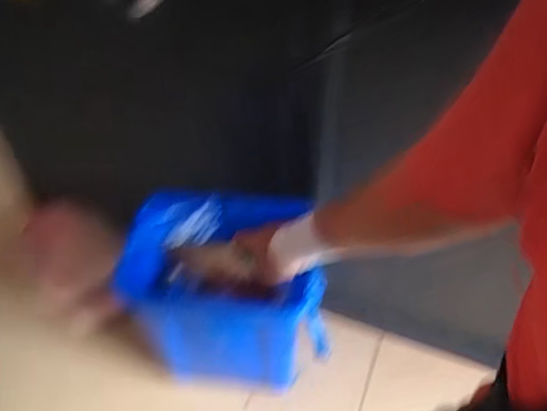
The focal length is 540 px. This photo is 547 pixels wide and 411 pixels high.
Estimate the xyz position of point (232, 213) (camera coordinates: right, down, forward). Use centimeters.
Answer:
(-8.5, 1.7, 110.9)

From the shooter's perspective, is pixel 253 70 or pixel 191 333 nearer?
pixel 191 333

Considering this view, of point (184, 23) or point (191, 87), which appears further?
point (191, 87)

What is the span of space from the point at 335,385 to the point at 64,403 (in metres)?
0.611

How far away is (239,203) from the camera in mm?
1096

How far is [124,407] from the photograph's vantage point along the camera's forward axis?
1.211 metres

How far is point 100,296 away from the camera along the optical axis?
1.344m

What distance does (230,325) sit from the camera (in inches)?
41.87

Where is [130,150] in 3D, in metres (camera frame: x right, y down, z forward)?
(-0.370, -0.143, 1.395)

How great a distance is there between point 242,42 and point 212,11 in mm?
131

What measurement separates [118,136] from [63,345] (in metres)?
0.523

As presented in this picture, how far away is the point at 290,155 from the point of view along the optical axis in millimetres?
1586

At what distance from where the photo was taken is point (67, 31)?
0.991 metres

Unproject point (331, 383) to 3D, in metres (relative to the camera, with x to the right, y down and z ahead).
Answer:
(0.135, 0.409, 1.248)

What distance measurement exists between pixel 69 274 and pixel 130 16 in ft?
2.207

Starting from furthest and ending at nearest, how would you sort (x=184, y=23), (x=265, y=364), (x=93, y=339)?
(x=93, y=339)
(x=265, y=364)
(x=184, y=23)

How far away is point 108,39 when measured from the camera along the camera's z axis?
3.295 ft

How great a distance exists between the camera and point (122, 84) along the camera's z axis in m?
1.145

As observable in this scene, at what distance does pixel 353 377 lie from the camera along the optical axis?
4.111 ft

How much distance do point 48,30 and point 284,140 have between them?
70.8 cm

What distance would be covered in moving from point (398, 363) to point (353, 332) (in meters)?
0.127

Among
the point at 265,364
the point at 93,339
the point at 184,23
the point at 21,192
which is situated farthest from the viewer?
the point at 21,192
